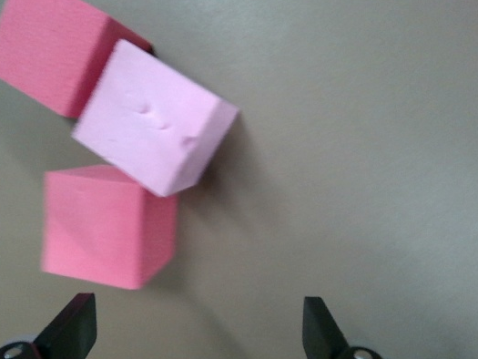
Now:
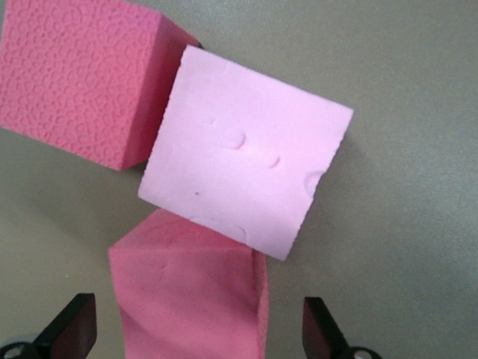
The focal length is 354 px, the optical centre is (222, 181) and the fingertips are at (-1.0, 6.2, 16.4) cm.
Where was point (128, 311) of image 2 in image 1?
[52, 219]
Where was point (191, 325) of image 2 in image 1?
[93, 237]
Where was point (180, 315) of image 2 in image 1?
[87, 228]
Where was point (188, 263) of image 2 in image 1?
[97, 190]
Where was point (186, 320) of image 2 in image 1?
[90, 232]
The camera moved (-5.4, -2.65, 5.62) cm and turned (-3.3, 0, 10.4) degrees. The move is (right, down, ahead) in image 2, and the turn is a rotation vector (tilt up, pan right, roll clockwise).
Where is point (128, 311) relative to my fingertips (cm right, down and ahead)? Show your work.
Same point in image 1: (52, 219)
Lens distortion: small
Corrected for the turn = (52, 219) rotated by (3.3, 0, -10.4) degrees = (61, 228)
Shift in y = 228 − 311 = -83 px
Pixels from centre = 228 − 181 = 47 px
Depth = (focal length × move down − pixels from centre × move ahead) ÷ shift = (354 × (-2.65) − 47 × 5.62) ÷ (-83) = (-938.1 − 264.14) ÷ (-83) = -1202.24 ÷ (-83) = 14.5 cm
Right of the camera = (x − centre x) × depth ÷ focal length = (128 − 222) × 14.5 ÷ 354 = -3.9 cm
Down from the camera = (y − centre y) × depth ÷ focal length = (311 − 181) × 14.5 ÷ 354 = 5.3 cm
Offset = (right, down, depth) − fingertips = (-3.9, 5.3, 14.5) − (-1.0, 6.2, 16.4) = (-2.9, -0.9, -1.9) cm
If I closed now, would that point be between the fingertips? maybe
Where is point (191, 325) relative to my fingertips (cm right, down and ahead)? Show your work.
Same point in image 1: (93, 237)
Lens distortion: small
Corrected for the turn = (93, 237) rotated by (3.3, 0, -10.4) degrees = (104, 238)
Shift in x = 104 − 191 = -87 px
Pixels from centre = 104 − 222 = -118 px
Depth = (focal length × move right − pixels from centre × move ahead) ÷ shift = (354 × (-5.4) − (-118) × 5.62) ÷ (-87) = (-1911.6 − (-663.16)) ÷ (-87) = -1248.44 ÷ (-87) = 14.3 cm
Right of the camera = (x − centre x) × depth ÷ focal length = (191 − 222) × 14.3 ÷ 354 = -1.3 cm
Down from the camera = (y − centre y) × depth ÷ focal length = (325 − 181) × 14.3 ÷ 354 = 5.8 cm
Offset = (right, down, depth) − fingertips = (-1.3, 5.8, 14.3) − (-1.0, 6.2, 16.4) = (-0.3, -0.4, -2.1) cm
If I closed now, would that point be between the fingertips? yes
